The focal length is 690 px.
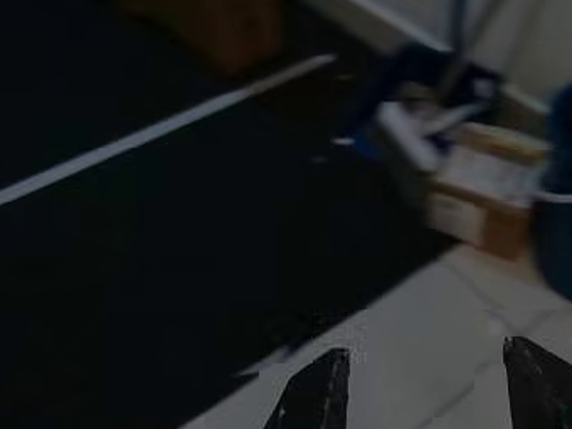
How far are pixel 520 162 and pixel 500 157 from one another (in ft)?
0.106

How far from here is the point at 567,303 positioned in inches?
39.12

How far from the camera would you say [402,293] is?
1025 millimetres

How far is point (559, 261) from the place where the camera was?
3.182ft

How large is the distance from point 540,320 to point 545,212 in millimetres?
159

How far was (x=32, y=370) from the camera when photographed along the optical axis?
0.980 meters

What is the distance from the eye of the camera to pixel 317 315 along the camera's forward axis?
1.010m

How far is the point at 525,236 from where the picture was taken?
1.047 metres

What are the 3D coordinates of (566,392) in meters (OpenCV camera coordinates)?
(0.037, 0.023, 0.085)

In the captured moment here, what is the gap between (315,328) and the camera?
3.255 feet

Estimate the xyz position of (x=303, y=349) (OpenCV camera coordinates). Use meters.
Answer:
(0.026, 0.190, 0.969)

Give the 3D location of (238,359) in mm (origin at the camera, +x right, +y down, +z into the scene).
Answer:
(-65, 203, 966)

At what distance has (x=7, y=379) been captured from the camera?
0.973 metres

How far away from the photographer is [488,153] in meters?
1.070
